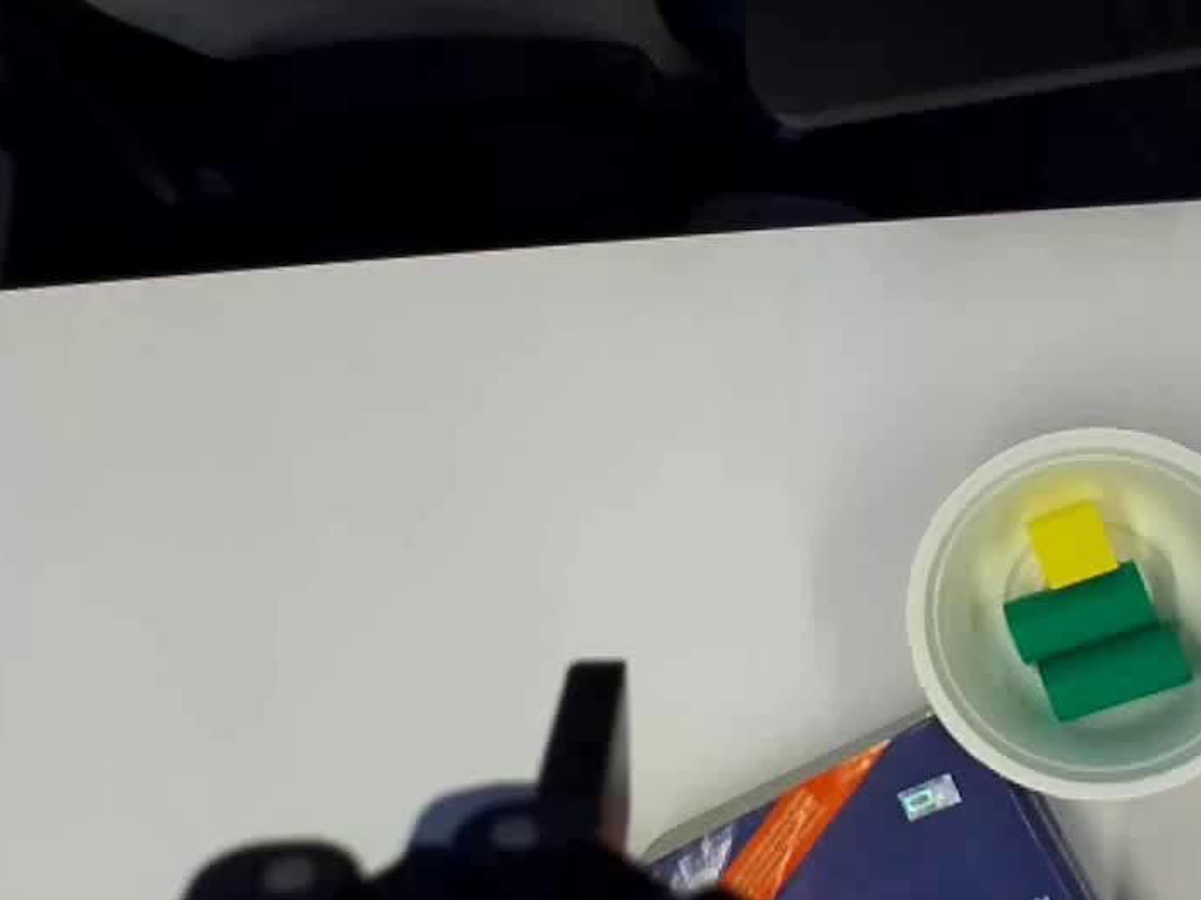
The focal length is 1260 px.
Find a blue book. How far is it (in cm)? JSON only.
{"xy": [935, 892], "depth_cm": 55.8}
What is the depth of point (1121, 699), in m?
0.553
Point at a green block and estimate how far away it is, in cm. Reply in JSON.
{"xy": [1126, 668], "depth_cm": 54.8}
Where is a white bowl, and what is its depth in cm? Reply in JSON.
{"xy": [1188, 526], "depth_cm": 54.6}
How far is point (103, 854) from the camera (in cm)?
73.5
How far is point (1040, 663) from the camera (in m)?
0.562
